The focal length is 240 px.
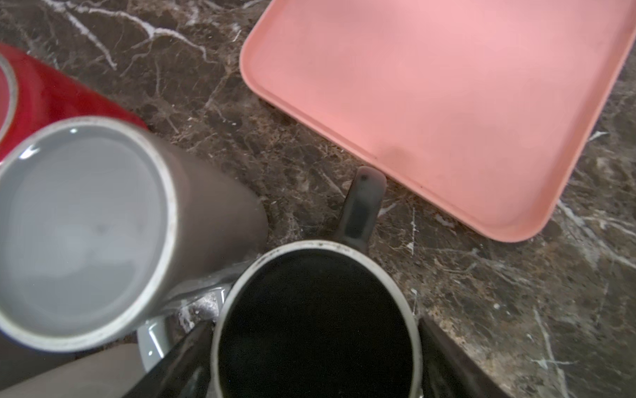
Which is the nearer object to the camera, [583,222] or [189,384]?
[189,384]

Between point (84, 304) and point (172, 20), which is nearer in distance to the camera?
point (84, 304)

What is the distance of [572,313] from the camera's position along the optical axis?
0.575 feet

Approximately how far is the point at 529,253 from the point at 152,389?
0.238 metres

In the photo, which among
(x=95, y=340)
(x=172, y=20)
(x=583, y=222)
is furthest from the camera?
(x=172, y=20)

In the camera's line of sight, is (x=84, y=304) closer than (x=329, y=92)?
Yes

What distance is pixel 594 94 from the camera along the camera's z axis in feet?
0.616

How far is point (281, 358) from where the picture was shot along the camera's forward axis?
3.43 inches

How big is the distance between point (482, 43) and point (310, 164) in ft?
0.579

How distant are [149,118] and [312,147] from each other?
0.148 m

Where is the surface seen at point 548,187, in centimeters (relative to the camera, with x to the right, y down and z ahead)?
(17.4, -0.8, 18.0)

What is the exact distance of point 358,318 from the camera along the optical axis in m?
0.088

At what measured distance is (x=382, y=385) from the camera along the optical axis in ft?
0.274

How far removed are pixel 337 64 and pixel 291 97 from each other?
4.9 cm

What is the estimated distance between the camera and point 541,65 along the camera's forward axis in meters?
0.197

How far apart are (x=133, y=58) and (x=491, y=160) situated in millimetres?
324

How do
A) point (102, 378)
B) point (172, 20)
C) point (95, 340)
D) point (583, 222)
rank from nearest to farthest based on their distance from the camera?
point (95, 340) < point (102, 378) < point (583, 222) < point (172, 20)

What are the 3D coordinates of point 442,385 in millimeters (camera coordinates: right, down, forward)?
(38, 53, 72)

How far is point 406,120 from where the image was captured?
0.643ft

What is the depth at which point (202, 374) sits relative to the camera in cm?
8.4

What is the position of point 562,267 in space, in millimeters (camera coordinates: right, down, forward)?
(184, 48, 180)

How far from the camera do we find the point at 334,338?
3.44 inches
